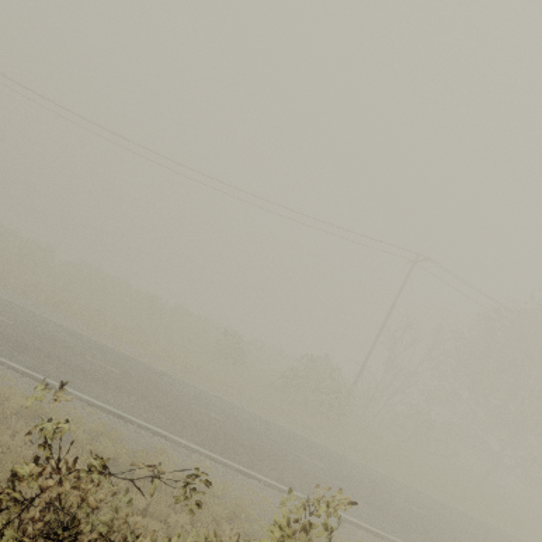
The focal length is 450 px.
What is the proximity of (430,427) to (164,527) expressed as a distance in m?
25.9

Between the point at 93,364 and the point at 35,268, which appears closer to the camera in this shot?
the point at 93,364

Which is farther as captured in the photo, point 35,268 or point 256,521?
point 35,268

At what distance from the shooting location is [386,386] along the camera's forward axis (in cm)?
2970

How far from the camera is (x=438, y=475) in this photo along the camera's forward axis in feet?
89.6

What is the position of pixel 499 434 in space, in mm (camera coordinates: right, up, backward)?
(14280, -10521, -28829)

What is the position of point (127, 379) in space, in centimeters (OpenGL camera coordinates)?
(-613, -468, -1814)

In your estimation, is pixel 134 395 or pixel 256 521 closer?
pixel 256 521

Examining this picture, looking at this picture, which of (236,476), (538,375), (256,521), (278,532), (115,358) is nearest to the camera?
(278,532)

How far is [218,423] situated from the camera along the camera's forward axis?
60.0 feet

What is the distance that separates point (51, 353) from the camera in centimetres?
1704

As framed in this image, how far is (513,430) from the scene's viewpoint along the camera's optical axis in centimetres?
2802

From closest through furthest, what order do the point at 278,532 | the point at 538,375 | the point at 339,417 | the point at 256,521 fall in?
the point at 278,532 → the point at 256,521 → the point at 339,417 → the point at 538,375

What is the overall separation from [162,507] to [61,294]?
19.5 metres

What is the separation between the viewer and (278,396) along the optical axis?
92.1ft

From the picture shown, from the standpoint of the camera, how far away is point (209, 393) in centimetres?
2205

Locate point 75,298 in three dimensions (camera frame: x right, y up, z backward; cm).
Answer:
(-1264, -187, -2779)

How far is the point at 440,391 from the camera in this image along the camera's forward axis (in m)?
34.4

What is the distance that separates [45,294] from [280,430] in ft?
50.8

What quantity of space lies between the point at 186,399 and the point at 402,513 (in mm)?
10307
